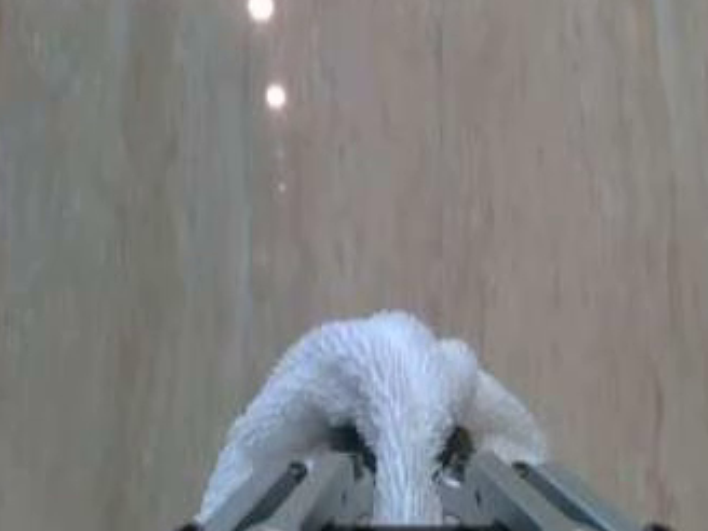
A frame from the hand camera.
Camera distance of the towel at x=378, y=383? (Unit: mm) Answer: 190 mm
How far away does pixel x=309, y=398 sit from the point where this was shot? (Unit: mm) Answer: 203 mm
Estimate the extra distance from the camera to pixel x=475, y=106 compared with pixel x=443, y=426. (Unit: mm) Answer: 145 mm
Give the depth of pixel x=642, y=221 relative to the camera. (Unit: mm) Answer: 329 mm
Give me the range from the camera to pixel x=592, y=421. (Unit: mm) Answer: 317 mm
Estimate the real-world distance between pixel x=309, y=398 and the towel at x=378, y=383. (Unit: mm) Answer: 23 mm
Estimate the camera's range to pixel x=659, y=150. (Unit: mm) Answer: 334 mm
